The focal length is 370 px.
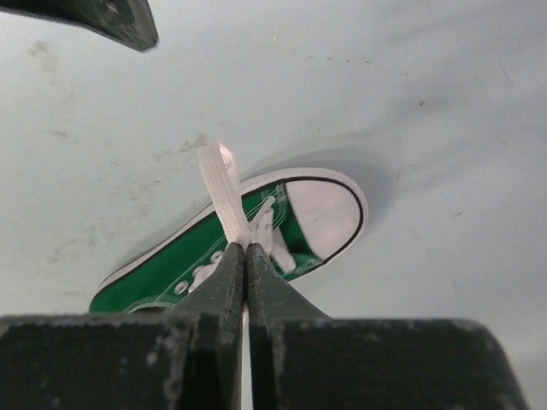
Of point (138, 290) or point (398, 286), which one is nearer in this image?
point (138, 290)

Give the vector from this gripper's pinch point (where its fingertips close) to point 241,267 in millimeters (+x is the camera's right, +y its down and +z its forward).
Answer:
(2, 1, -35)

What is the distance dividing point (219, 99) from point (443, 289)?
0.882 feet

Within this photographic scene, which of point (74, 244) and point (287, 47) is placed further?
point (74, 244)

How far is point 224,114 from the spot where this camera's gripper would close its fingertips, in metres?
0.189

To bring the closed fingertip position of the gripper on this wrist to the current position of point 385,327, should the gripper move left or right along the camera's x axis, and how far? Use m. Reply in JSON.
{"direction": "right", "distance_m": 0.022}

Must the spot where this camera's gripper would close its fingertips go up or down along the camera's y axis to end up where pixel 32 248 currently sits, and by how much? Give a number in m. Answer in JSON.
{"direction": "down", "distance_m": 0.022}

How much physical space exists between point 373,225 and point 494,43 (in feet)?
0.578

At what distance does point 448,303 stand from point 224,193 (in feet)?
0.962

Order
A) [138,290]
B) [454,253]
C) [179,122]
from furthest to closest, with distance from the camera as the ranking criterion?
[454,253], [179,122], [138,290]

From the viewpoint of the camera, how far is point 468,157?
0.329 metres

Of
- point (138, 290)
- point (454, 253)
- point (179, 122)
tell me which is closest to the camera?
point (138, 290)

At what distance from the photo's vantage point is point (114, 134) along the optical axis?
308 mm

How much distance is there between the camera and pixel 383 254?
1.131ft

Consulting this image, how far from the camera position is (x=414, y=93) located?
12.38 inches

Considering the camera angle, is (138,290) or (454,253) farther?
(454,253)

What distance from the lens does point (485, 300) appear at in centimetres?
36.0

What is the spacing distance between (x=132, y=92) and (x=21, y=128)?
0.339 feet

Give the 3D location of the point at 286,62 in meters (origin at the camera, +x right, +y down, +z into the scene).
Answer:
(0.010, -0.117, 0.303)

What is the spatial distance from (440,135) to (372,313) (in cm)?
17.4

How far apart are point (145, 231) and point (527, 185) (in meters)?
0.342

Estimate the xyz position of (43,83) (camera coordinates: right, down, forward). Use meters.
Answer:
(-0.195, -0.103, 0.295)

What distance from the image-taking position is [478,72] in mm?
314

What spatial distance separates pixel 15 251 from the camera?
326mm

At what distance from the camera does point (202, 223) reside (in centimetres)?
30.0

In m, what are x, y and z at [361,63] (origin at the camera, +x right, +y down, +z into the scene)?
(0.072, -0.116, 0.307)

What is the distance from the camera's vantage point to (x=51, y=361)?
31 mm
